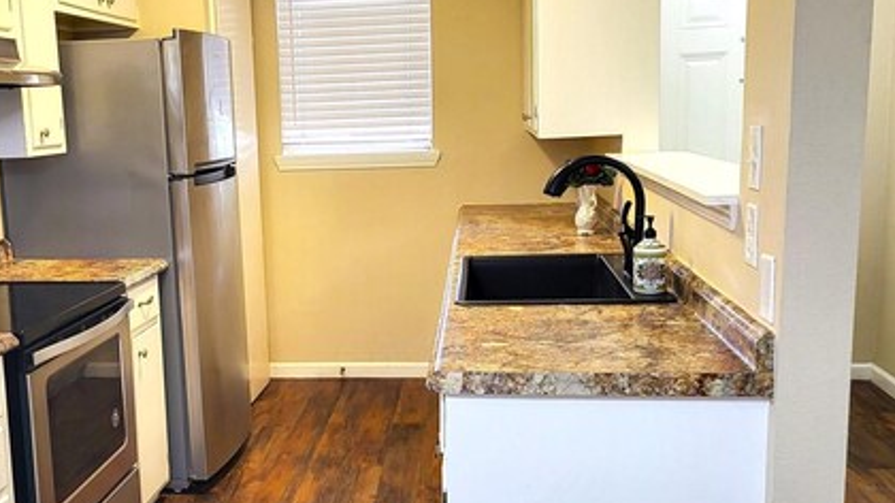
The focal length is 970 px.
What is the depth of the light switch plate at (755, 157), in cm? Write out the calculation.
Edges: (757, 125), (754, 190)
Actual size ≈ 12.3 cm
Size in pixels = √((757 − 754)² + (190 − 125)²) = 65 px
Distance from the camera = focal length × actual size / size in pixels = 970 × 12.3 / 65 = 183.6 cm
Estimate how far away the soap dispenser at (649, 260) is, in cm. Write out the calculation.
Edges: (650, 215), (648, 296)
Actual size ≈ 20.6 cm
Size in pixels = √((650 − 648)² + (296 − 215)²) = 81 px
Distance from the camera = focal length × actual size / size in pixels = 970 × 20.6 / 81 = 246.7 cm
